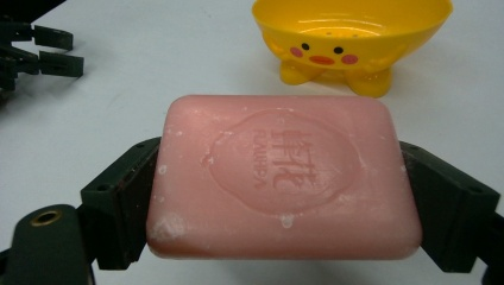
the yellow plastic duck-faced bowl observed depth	0.145 meters.
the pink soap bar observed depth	0.073 meters.
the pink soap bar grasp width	0.050 meters.
